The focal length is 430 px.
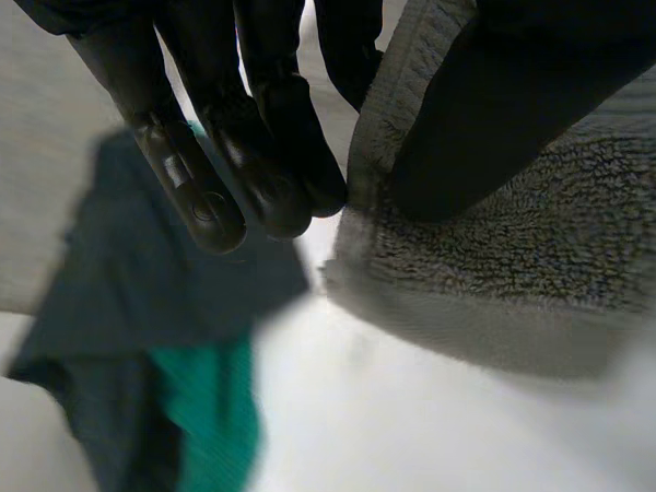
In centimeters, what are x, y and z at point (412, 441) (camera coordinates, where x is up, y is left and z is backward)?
(-9.0, -3.9, -19.6)

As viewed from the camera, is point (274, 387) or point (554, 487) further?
point (274, 387)

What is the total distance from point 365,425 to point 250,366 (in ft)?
0.38

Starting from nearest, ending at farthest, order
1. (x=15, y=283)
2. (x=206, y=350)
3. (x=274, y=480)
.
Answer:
(x=274, y=480)
(x=206, y=350)
(x=15, y=283)

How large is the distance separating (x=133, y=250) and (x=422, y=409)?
0.22 m

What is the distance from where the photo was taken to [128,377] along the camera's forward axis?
301 millimetres

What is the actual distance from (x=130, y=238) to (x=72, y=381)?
11.7 centimetres

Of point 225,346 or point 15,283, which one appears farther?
point 15,283

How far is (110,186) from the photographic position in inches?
12.00

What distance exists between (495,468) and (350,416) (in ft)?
0.26

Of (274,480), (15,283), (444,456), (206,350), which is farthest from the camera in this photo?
(15,283)

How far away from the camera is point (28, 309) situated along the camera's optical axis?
66.2 cm

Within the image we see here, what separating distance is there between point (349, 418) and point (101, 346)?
0.18m

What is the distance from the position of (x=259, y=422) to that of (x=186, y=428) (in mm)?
54

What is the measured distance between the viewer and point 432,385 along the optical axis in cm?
19.5

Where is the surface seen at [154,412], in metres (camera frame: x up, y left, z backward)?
(-0.120, 0.125, -0.306)

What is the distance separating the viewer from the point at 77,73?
0.60 meters

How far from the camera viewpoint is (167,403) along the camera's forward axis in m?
0.31

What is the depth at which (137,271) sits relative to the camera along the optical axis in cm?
29.4

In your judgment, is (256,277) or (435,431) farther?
(256,277)

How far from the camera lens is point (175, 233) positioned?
0.993 feet

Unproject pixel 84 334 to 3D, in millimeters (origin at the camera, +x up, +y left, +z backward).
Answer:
(-60, 166, -290)

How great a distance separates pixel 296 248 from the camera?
0.970 feet
